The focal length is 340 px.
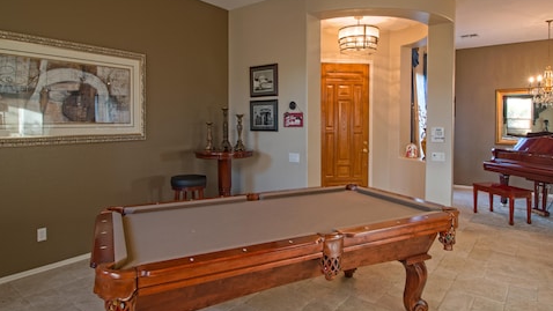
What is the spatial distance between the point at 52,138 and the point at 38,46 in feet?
2.77

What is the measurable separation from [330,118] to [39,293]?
446cm

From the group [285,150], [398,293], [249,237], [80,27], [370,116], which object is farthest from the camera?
[370,116]

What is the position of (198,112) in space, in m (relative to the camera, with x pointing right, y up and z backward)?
(-1.04, 0.58, -4.58)

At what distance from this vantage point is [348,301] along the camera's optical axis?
8.89 ft

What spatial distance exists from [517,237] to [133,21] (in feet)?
17.0

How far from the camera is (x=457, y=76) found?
7.10 meters

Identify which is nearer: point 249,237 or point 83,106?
point 249,237

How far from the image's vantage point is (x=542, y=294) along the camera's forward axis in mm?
2770

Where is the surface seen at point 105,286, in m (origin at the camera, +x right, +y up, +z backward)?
(-0.63, -0.48, -1.32)

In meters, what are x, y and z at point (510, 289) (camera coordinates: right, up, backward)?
(1.96, -1.12, -2.85)

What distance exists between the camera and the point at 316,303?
268 cm

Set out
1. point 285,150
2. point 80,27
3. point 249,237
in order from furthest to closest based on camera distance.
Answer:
point 285,150
point 80,27
point 249,237

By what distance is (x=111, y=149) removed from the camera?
12.3 ft

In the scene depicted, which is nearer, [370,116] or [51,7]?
[51,7]

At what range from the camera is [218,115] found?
4817 mm

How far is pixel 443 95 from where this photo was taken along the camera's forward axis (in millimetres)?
4351

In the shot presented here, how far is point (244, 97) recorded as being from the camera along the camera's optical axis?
4768mm

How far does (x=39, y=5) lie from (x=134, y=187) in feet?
6.62

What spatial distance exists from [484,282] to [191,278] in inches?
107

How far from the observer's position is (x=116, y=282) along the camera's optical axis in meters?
1.32

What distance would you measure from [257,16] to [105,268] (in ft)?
12.9

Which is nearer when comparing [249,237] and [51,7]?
[249,237]
